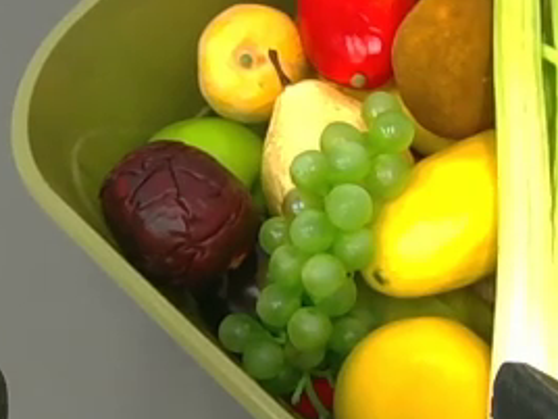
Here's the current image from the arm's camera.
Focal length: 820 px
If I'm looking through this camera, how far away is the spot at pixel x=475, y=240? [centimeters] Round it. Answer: 33 cm
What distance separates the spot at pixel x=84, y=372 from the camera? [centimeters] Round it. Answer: 48 cm
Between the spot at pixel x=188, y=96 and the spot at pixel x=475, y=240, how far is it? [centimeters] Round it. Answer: 19 cm
